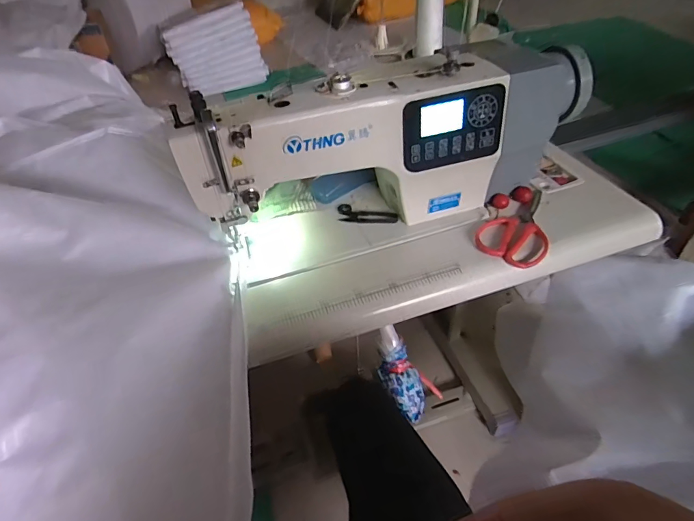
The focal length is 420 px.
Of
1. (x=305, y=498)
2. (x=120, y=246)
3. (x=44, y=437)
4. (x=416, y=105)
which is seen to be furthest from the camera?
(x=305, y=498)

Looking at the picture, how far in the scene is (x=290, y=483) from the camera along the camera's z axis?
1.141 meters

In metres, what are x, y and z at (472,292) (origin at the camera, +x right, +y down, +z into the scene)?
(0.183, 0.045, 0.628)

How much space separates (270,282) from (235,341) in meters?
0.111

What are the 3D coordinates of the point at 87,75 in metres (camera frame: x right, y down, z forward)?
(-0.887, -0.633, 1.341)

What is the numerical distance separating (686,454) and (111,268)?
2.904 ft

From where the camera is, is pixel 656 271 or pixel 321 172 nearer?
pixel 321 172

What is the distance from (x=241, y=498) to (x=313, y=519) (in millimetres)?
789

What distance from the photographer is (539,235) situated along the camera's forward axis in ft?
2.204

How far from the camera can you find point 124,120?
1106 mm

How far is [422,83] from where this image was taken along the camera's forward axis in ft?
1.871

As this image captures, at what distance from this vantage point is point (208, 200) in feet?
1.828

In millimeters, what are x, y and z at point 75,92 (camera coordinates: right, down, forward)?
(-917, -567, 1323)

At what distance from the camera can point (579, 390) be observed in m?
0.763

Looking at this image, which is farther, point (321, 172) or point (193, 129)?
point (321, 172)

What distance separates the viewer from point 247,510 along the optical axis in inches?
16.64

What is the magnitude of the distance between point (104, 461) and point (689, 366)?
2.831 ft

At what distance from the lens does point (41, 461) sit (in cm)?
42.1

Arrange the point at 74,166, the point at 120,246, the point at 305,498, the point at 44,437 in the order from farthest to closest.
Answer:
1. the point at 305,498
2. the point at 74,166
3. the point at 120,246
4. the point at 44,437

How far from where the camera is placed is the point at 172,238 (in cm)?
65.0

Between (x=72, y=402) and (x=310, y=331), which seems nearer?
(x=72, y=402)

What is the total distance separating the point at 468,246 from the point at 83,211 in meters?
0.587

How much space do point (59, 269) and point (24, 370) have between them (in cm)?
16.6
